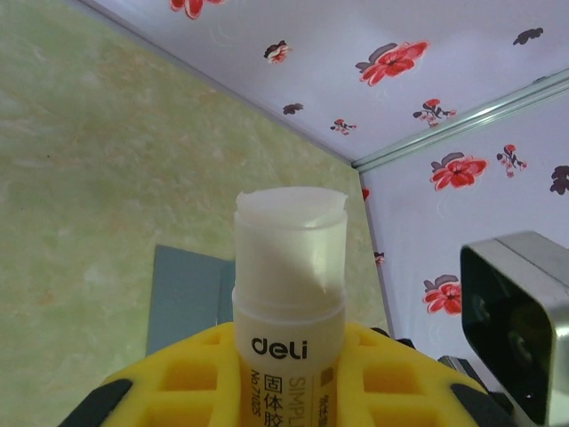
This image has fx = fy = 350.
**How much distance separates the camera from the grey envelope at pixel column 187, row 298, in centimeters? Answer in JSON.**
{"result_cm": 40.2}

**Need the farther of the white glue stick at pixel column 289, row 267 and the flowery wall at pixel column 373, row 53 from the camera. Answer in JSON.**
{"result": "flowery wall"}

**Give me the depth of the spot at column 108, row 155. Measure in centimeters. Answer in JSON.**
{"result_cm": 37.9}

**What's the depth to the green table at pixel column 89, row 160, in centimeters? Answer in JSON.**
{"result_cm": 36.2}

